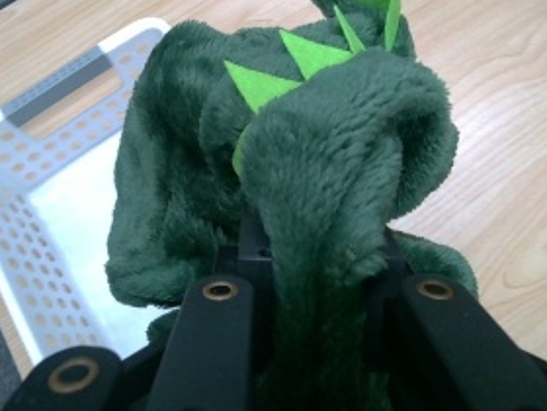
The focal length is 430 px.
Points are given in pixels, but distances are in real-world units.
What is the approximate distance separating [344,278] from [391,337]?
0.51 inches

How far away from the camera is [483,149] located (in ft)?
1.050

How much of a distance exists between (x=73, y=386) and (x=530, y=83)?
0.379 m

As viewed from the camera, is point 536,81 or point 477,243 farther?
point 536,81

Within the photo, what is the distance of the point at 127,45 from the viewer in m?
0.291

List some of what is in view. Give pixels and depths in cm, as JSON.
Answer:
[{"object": "dark green plush dinosaur", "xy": [305, 171], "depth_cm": 7.8}]

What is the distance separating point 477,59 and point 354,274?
33.2cm

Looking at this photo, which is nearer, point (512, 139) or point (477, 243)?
point (477, 243)

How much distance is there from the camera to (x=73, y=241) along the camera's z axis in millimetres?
321

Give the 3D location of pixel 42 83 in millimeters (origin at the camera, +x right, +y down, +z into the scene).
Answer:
(-158, -83, 281)

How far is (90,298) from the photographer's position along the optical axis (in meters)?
0.306

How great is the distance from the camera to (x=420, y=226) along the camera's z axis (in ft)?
1.005

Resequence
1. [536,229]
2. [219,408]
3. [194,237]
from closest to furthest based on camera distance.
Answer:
[219,408] < [194,237] < [536,229]

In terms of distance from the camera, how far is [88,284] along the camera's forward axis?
0.310m

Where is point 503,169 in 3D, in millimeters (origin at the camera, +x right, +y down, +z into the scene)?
(168, -27, 314)

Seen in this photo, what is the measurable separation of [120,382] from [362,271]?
0.045 metres

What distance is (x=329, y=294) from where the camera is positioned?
0.080m

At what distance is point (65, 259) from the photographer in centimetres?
31.6
